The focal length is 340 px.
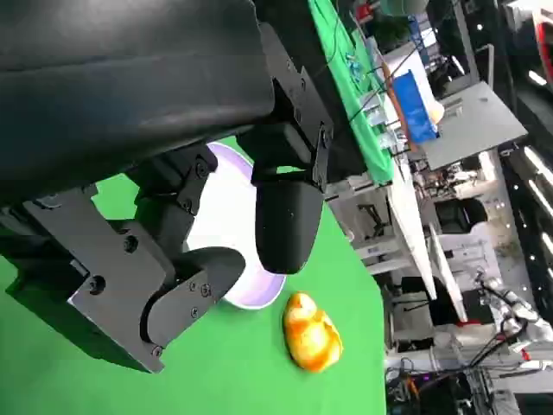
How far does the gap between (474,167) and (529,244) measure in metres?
1.13

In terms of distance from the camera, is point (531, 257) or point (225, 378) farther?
point (531, 257)

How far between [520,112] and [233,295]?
544.9cm

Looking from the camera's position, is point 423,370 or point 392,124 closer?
point 392,124

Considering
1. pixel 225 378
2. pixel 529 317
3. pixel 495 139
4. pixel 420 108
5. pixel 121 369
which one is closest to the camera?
pixel 121 369

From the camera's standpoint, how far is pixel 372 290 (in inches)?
32.17

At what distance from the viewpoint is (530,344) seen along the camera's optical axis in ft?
7.29

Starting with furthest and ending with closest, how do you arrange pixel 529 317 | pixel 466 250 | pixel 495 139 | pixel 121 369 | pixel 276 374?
pixel 466 250 > pixel 529 317 > pixel 495 139 > pixel 276 374 > pixel 121 369

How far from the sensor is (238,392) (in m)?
0.34

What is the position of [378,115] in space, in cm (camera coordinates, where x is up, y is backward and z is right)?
(28.9, -104.6, 29.8)

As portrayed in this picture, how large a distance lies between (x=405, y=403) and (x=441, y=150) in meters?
2.09

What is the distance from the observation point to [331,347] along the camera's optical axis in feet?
1.48

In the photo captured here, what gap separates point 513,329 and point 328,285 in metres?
2.38

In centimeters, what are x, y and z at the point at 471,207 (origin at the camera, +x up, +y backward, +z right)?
(1.7, -324.7, 182.5)

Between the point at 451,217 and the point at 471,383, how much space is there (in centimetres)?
144.6

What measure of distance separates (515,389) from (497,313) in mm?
495

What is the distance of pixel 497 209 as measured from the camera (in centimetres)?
408.1

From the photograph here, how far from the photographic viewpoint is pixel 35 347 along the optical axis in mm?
204

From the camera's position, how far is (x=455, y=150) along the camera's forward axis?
1.35m

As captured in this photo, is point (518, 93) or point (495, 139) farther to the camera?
point (518, 93)

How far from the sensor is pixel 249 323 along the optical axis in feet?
1.26

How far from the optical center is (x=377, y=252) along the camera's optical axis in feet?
4.78

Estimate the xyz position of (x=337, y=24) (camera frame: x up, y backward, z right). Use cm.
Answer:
(57.4, -105.0, 17.5)
